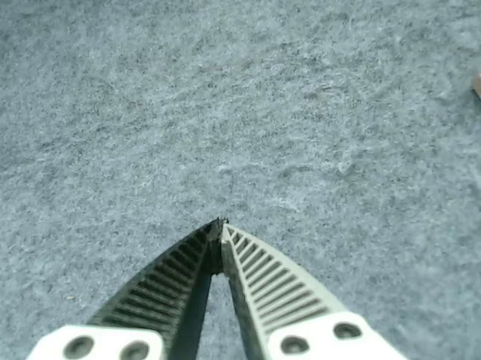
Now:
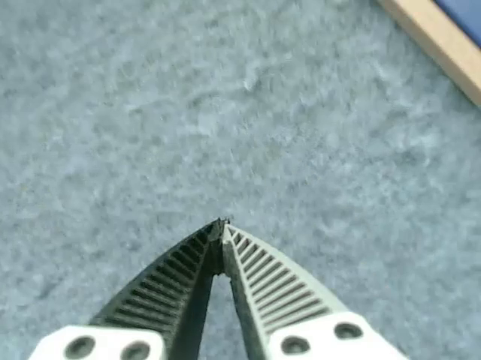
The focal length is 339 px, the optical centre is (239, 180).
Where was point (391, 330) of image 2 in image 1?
out of view
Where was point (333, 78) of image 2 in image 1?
[428, 178]
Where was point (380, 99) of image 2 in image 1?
[473, 208]
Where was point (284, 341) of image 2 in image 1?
on the gripper
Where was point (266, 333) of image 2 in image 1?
on the gripper
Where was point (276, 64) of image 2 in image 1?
[372, 154]
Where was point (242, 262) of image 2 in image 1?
on the gripper
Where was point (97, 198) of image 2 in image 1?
hidden
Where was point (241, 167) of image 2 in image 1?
[324, 249]
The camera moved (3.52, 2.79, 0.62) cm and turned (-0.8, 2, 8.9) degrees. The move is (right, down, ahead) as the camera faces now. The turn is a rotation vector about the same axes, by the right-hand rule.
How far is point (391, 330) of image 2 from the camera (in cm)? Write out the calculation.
Match in image 1: out of view, so can't triangulate
Depth ≈ 12.5 cm
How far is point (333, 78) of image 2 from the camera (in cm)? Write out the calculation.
Match in image 1: (428, 178)
Lens distortion: small
With the camera's turn undone = (428, 178) rotated by (0.8, -2, -8.9) degrees = (410, 146)
Disparity in x = 410 − 333 = 77 px
Pixels from centre = 410 − 239 = 171 px
Depth = (focal length × move right − pixels from centre × move ahead) ÷ disparity = (339 × 3.52 − 171 × 0.62) ÷ 77 = (1193.28 − 106.02) ÷ 77 = 1087.26 ÷ 77 = 14.1 cm
